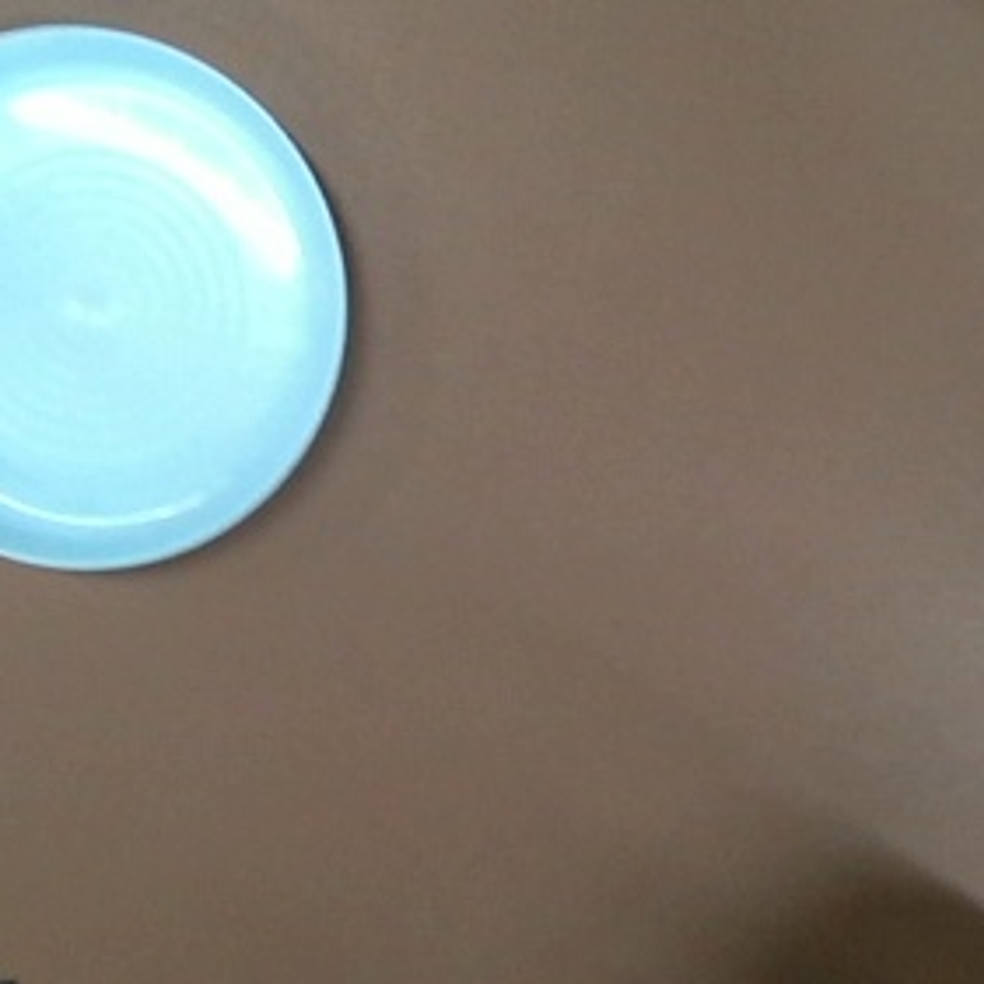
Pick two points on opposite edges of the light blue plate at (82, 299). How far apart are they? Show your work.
Actual span ≈ 18.6 cm
Edges: (77, 29), (77, 569)
Span in pixels = 569 - 29 = 540 px
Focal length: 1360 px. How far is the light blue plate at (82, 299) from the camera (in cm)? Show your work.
Distance from the camera = focal length · actual span / span in pixels = 1360 · 18.6 / 540 = 46.8 cm
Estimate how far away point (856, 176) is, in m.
0.490
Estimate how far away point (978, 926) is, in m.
0.523
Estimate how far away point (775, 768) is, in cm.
51.4
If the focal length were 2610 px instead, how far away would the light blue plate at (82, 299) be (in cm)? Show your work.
Distance from the camera = focal length · actual span / span in pixels = 2610 · 18.6 / 540 = 89.9 cm
